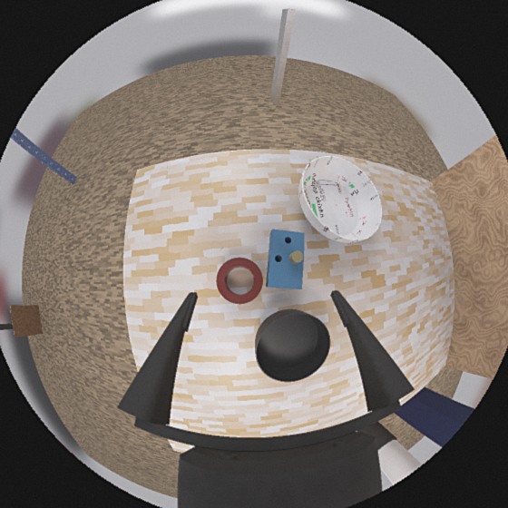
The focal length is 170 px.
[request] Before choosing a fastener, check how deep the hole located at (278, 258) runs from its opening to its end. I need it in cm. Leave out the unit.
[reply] 1.5
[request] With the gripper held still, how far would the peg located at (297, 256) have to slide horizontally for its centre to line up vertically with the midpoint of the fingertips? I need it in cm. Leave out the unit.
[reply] 5.2
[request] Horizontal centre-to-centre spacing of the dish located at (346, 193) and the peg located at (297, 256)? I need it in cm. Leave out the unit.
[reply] 10.0
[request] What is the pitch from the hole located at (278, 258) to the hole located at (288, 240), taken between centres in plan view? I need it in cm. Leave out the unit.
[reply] 2.4
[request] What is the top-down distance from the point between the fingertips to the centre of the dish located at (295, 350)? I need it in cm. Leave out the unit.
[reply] 7.5
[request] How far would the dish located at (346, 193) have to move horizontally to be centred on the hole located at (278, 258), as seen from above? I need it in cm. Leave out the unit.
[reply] 11.4
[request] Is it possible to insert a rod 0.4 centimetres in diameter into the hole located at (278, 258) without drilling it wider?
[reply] Yes.
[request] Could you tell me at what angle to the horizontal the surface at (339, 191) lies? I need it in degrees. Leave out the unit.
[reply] 0
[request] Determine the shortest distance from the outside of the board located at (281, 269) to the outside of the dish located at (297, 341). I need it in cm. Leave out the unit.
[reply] 2.4
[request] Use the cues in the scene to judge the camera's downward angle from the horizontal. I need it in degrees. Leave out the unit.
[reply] 80
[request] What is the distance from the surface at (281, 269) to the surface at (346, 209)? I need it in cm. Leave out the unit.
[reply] 13.6
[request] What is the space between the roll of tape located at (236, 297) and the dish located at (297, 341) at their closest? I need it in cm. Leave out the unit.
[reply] 2.8
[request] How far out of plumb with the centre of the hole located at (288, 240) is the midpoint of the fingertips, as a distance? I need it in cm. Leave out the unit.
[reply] 6.4
